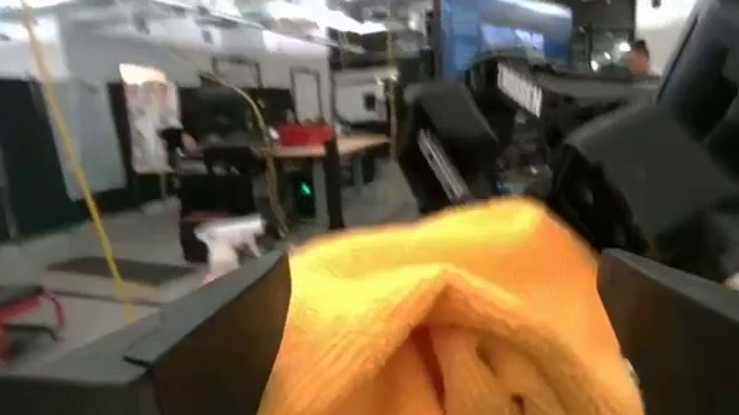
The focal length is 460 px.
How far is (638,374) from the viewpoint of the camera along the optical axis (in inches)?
3.51

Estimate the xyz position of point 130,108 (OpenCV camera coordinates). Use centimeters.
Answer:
(-245.7, -102.0, 487.0)

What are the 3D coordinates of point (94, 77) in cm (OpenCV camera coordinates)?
(-274.9, -130.7, 474.8)

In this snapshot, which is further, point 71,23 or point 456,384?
point 71,23

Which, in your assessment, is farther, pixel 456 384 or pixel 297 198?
pixel 297 198

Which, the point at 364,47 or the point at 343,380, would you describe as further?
the point at 364,47

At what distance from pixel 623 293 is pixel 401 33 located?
5.56m

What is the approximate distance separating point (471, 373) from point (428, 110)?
0.12 metres

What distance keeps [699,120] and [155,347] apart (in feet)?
0.64

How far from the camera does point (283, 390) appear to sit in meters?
0.09

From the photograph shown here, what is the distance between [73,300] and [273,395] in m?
4.10

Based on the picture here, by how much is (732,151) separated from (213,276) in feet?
1.83

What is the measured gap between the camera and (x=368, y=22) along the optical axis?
5.29 meters

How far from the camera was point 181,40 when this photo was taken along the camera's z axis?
16.703 feet

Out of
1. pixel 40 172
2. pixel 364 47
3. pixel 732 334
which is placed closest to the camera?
pixel 732 334

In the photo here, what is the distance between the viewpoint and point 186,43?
5127 millimetres

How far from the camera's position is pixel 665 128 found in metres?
0.14

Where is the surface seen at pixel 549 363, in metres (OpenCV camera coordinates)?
(0.042, 0.036, 0.105)

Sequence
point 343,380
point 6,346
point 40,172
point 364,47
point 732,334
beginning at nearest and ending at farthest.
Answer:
point 732,334
point 343,380
point 6,346
point 40,172
point 364,47

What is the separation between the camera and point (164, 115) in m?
4.93

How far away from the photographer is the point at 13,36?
13.518 feet

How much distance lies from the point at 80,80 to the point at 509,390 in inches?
219.20

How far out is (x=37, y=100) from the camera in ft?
14.51
